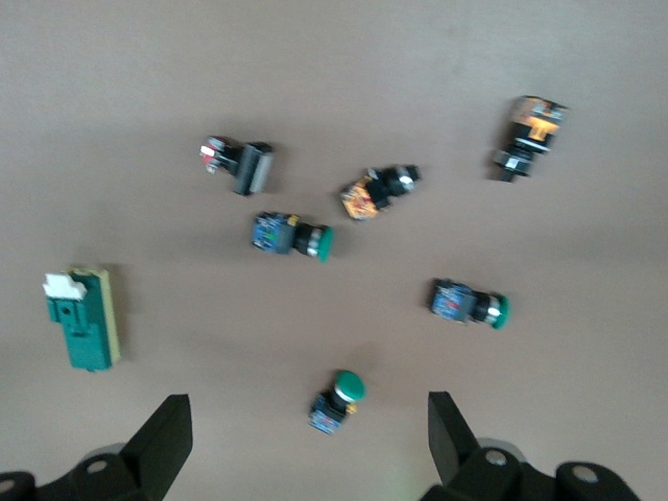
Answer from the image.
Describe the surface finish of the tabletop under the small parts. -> It is a mostly plain, smooth greyish surface with faint, soft shading.
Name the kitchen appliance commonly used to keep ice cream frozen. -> A freezer
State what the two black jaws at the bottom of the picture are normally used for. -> Gripping and picking up objects
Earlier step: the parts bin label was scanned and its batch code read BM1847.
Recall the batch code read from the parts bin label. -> The batch code was BM1847.
Give me the range from the camera to the green-capped button @ column 337, row 402. No need to be exact. -> about 48 centimeters
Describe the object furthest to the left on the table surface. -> It is a teal, box-shaped plastic part with a white piece at one end and a pale yellowish side.
